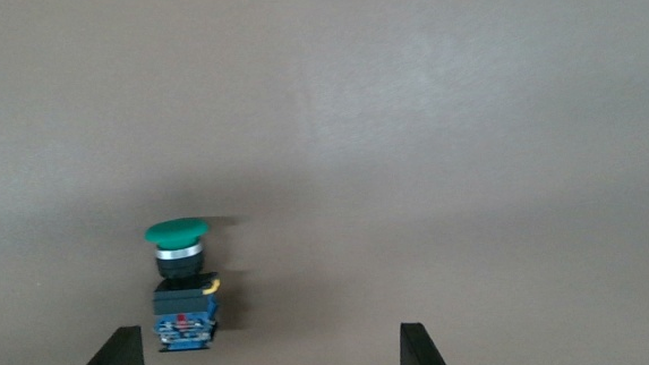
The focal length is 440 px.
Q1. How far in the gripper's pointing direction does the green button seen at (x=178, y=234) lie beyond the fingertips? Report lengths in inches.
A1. 3.9

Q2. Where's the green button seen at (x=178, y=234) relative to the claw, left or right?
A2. left

